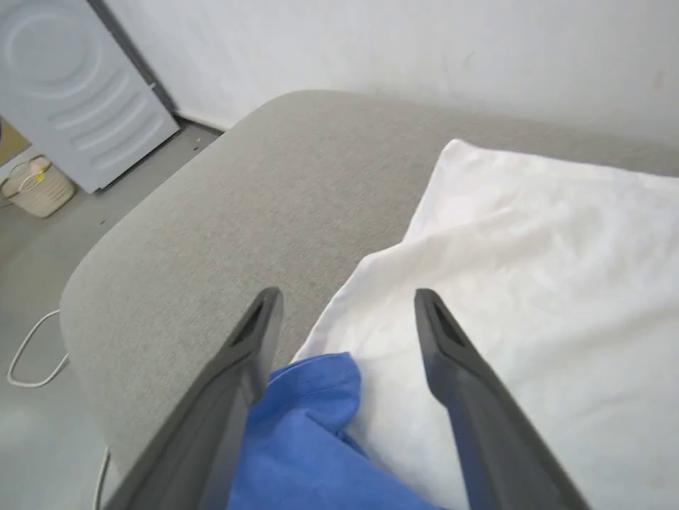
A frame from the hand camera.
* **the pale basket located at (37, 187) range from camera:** 1383 millimetres
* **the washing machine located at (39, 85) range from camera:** 1158 millimetres
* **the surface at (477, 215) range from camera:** 277 millimetres
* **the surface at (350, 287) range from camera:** 266 millimetres
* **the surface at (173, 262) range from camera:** 367 millimetres
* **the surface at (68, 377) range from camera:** 868 millimetres
